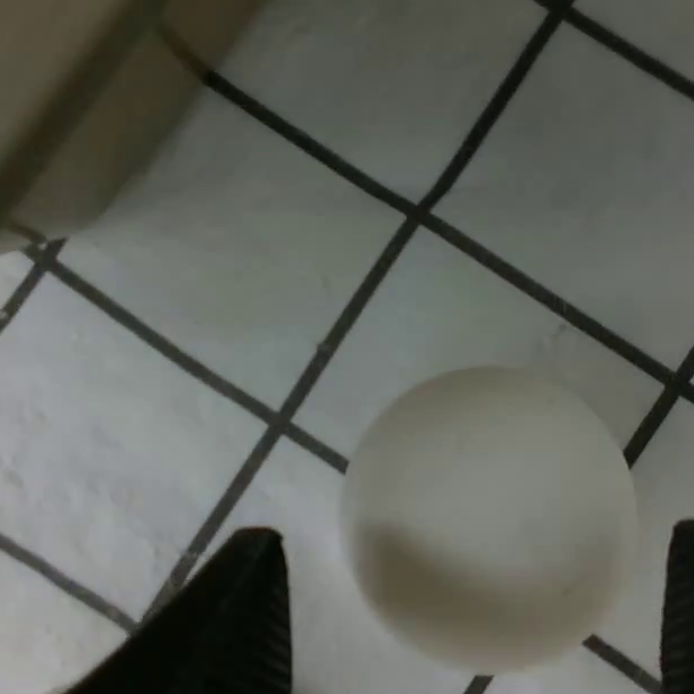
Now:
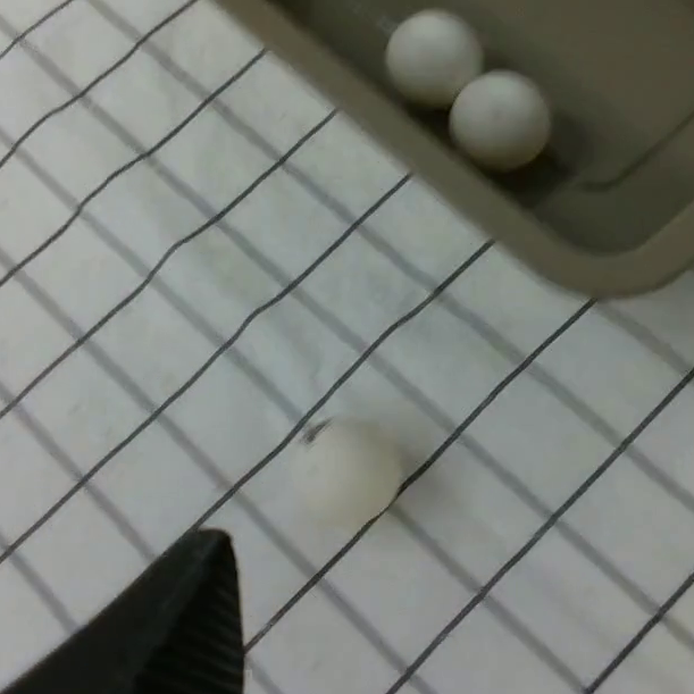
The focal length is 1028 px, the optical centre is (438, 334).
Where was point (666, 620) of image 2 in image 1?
out of view
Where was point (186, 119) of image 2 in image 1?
out of view
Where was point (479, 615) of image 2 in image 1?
out of view
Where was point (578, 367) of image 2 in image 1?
[13, 461]
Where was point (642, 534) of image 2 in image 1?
out of view
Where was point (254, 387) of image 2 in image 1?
out of view
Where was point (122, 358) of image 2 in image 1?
out of view
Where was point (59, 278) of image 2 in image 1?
out of view
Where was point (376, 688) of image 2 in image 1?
out of view
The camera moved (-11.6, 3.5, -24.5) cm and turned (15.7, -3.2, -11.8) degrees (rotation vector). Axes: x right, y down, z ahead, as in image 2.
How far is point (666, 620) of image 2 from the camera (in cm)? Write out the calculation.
Same point in image 1: out of view, so can't triangulate
Depth by eye ≈ 35.7 cm
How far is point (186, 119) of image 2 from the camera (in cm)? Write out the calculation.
Same point in image 1: out of view, so can't triangulate
Depth by eye ≈ 46.6 cm
